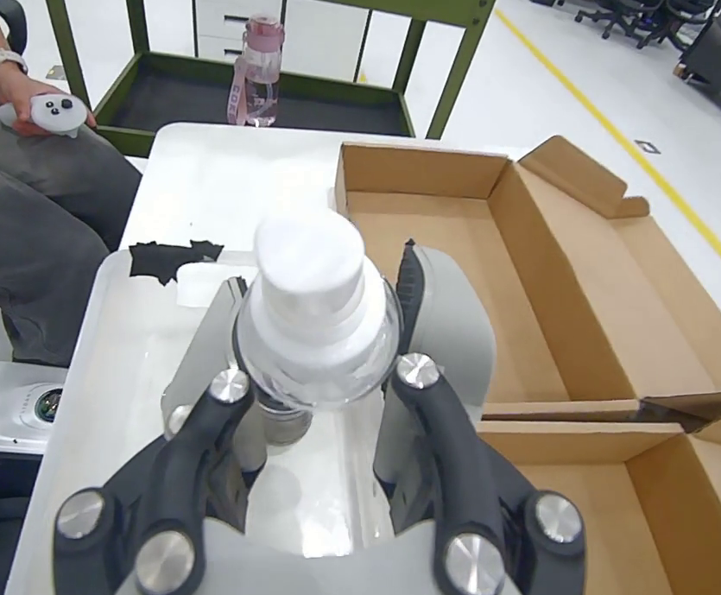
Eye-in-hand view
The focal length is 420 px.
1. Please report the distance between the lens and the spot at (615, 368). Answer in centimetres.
The camera is 34.6 centimetres from the spot at (615, 368).
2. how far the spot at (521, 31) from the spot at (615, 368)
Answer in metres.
~3.655 metres
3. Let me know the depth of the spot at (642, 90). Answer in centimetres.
About 276.8 centimetres from the camera.
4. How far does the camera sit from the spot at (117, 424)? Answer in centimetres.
The camera is 31.2 centimetres from the spot at (117, 424).
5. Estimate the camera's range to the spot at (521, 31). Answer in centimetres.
It's 312.2 centimetres away.
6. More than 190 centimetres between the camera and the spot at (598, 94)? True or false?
true
